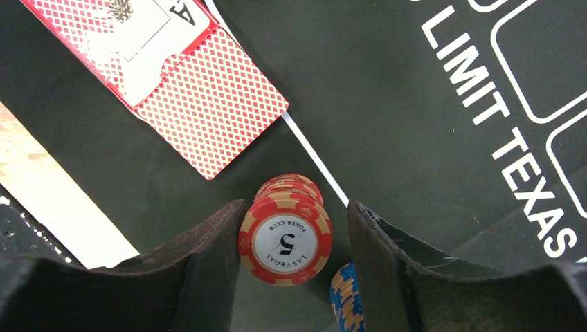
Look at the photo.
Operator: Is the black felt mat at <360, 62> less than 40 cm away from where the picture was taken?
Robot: Yes.
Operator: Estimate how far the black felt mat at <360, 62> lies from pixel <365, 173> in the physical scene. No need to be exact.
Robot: Around 7 cm.
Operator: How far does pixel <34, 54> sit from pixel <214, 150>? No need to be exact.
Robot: Around 12 cm.
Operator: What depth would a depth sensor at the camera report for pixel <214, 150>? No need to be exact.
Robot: Around 17 cm.
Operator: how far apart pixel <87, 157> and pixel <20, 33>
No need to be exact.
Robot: Around 7 cm.
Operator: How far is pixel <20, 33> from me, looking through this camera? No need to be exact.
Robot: Around 17 cm.
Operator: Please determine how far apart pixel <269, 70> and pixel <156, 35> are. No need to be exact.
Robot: Around 6 cm.
